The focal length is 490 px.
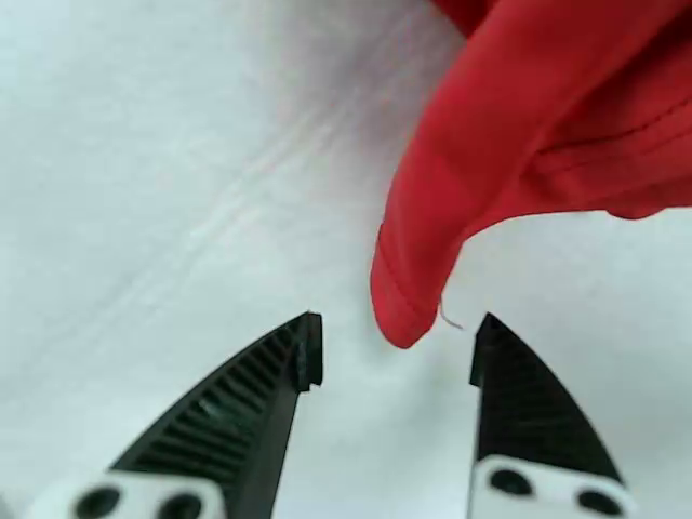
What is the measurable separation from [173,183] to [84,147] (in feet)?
0.092

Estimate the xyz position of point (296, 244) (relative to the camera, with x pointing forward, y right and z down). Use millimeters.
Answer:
(157, -16, -5)

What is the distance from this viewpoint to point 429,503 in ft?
0.618

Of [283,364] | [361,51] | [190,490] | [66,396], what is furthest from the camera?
[66,396]

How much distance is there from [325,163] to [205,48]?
0.046 metres

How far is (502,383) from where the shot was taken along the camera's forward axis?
10.1cm

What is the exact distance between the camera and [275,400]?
9.9 cm

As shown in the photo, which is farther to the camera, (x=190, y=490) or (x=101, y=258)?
(x=101, y=258)

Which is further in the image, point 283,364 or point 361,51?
point 361,51

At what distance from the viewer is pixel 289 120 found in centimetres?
14.4

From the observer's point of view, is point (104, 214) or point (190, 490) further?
point (104, 214)

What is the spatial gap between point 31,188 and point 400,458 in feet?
0.511

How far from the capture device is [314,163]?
148 mm

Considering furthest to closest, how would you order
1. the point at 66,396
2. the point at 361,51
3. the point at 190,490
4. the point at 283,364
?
the point at 66,396 > the point at 361,51 > the point at 283,364 > the point at 190,490

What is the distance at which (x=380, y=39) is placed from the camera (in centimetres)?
13.6

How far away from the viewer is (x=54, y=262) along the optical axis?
16.2 centimetres

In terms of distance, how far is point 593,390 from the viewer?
0.170m

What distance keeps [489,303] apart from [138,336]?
0.120 meters

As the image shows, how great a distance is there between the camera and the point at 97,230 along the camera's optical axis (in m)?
0.158

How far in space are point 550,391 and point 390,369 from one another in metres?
0.078

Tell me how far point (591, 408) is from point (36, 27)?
0.700 ft

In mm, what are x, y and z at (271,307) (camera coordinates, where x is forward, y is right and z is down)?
(164, -25, 16)

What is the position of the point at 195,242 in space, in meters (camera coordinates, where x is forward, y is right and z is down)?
(0.158, -0.049, -0.005)
